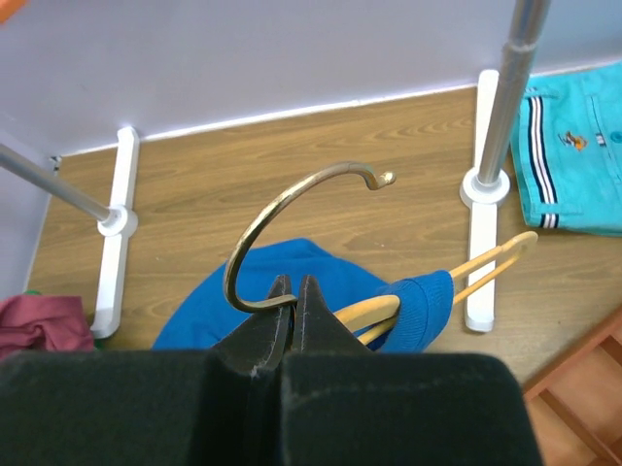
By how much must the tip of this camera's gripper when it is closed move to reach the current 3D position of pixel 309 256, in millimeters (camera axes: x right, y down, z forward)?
(0, 10, 375)

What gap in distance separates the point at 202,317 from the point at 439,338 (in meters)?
0.312

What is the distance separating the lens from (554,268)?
45.8 cm

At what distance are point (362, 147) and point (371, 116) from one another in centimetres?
5.6

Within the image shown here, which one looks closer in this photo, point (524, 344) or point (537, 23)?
point (537, 23)

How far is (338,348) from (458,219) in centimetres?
46.9

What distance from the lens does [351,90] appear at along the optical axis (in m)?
0.603

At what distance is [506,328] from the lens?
44.7cm

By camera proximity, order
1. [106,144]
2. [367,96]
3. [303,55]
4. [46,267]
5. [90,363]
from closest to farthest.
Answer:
[90,363], [303,55], [367,96], [46,267], [106,144]

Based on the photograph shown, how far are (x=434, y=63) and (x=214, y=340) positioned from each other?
498 mm

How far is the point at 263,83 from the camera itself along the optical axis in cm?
59.2

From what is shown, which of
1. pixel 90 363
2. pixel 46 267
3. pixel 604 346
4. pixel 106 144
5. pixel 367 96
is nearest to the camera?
pixel 90 363

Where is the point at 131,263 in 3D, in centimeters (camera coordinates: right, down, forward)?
(-29.2, 4.6, 60.9)

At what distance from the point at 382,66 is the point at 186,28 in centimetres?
27.8

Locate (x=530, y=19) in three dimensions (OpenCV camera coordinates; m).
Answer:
(0.150, -0.149, 0.262)

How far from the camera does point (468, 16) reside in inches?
18.99

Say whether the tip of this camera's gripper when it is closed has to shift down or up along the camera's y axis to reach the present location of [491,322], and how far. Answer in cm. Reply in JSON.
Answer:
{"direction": "down", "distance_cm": 8.0}

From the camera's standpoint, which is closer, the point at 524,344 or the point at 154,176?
the point at 524,344

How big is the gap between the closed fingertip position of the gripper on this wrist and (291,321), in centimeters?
4.7

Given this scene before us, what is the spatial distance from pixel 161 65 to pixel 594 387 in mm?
688

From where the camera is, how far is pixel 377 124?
0.591 m

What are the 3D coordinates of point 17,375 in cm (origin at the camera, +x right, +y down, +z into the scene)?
(-2.6, 1.2, 3.3)

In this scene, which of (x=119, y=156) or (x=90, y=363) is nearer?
(x=90, y=363)

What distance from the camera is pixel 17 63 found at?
558mm

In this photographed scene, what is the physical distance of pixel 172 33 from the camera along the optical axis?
511mm

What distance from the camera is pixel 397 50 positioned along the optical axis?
1.746 ft

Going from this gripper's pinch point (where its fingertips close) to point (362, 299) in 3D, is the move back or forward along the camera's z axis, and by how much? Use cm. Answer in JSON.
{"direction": "forward", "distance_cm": 34.0}
